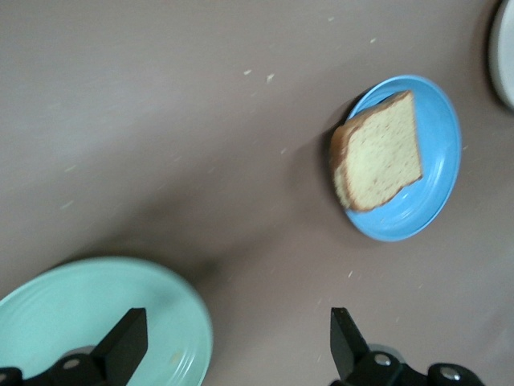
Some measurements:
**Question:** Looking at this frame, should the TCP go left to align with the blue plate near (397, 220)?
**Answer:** No.

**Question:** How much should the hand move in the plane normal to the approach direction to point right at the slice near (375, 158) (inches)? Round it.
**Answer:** Right: 5 inches, up: 3 inches.

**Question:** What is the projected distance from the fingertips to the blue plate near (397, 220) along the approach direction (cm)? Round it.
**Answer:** 25 centimeters.

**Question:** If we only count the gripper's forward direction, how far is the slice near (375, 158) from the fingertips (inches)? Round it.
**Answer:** 7 inches.

